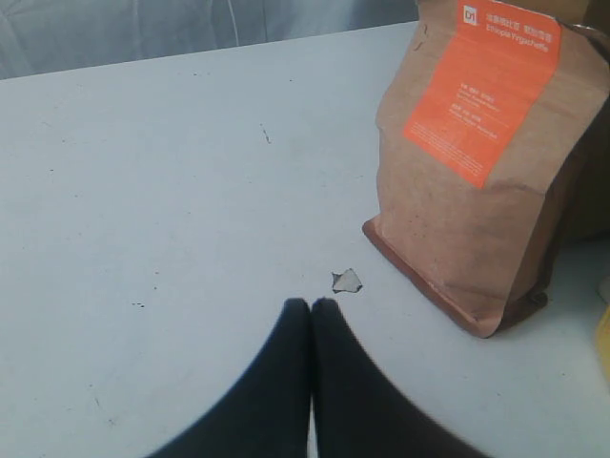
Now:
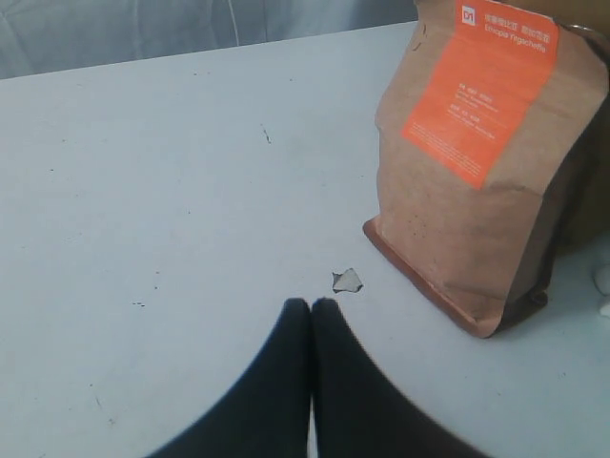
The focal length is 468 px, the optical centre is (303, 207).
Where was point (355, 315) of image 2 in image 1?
[355, 315]
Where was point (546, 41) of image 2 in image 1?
[548, 41]
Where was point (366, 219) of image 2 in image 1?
[366, 219]
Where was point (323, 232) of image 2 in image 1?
[323, 232]
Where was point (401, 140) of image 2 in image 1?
[402, 140]
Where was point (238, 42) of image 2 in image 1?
[238, 42]
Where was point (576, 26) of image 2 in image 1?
[579, 25]
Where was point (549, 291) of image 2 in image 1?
[549, 291]
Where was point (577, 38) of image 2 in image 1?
[579, 38]
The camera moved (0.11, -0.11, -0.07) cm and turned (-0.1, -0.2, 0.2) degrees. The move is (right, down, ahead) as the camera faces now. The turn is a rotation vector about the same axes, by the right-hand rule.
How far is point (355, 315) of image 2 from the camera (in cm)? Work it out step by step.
In image 1: (355, 315)
Lens distortion: small
Without the rotation = (355, 315) rotated by (0.1, 0.2, -0.2) degrees = (357, 314)
Shift in x = 357 - 355 = 2 px, too small to triangulate
Estimated depth ~ 30.4 cm
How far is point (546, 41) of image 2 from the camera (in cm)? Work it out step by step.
In image 1: (548, 41)
Lens distortion: small
Without the rotation = (548, 41) rotated by (0.1, 0.2, -0.2) degrees = (550, 39)
Shift in x = 550 - 546 = 4 px, too small to triangulate
Estimated depth ~ 21.0 cm
